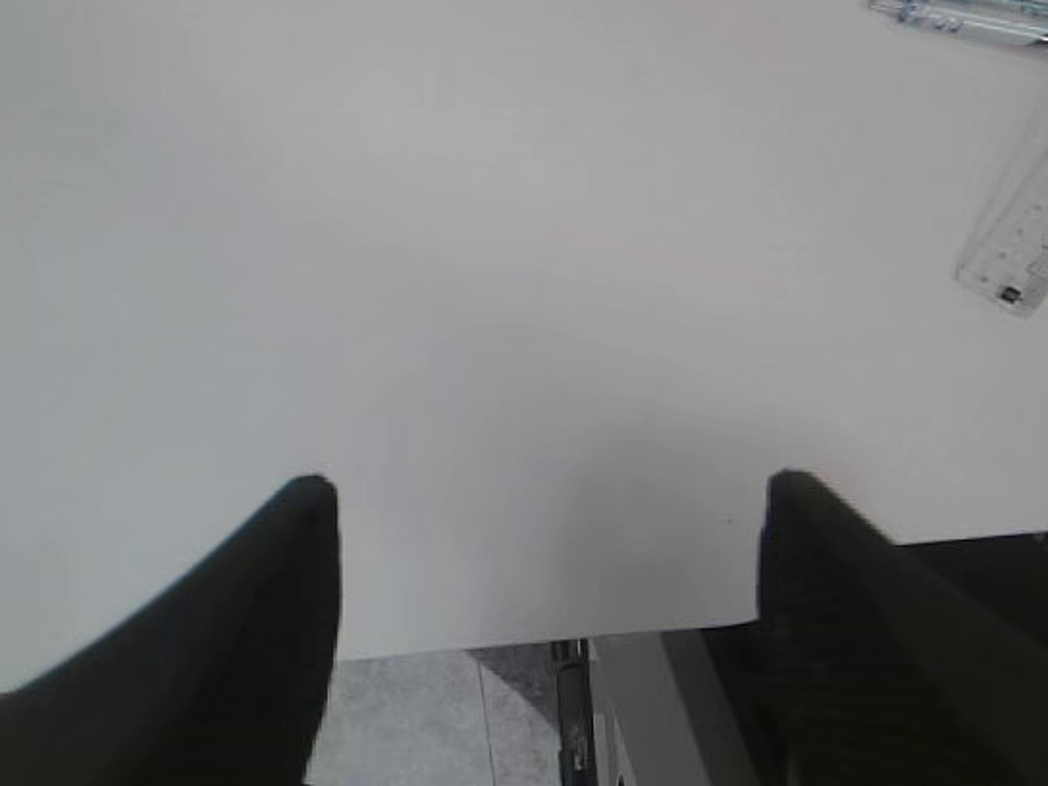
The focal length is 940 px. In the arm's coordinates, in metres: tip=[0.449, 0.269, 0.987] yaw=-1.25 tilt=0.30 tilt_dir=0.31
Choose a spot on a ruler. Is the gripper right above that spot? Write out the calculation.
Ruler: pixel (1021, 255)
Where the gripper would land: (538, 336)
Offset right in the image ≈ 0.171 m
Offset up in the image ≈ 0.032 m
Image right, in the arm's axes = (cos(yaw), sin(yaw)) = (cos(-1.25), sin(-1.25)) = (0.315, -0.949)
Image up, in the arm's axes = (-sin(yaw), cos(yaw)) = (0.949, 0.315)
Move = offset right · image right + offset up · image up = 0.171 · (0.315, -0.949) + 0.032 · (0.949, 0.315) = (0.084, -0.152) m
Goal = tip + move = (0.449, 0.269) + (0.084, -0.152) = (0.533, 0.117) m
Length of the move = √(0.084² + (-0.152)²) = 0.174 m
Lined up (within 0.02 m)? 0.174 ≥ 0.02, so no
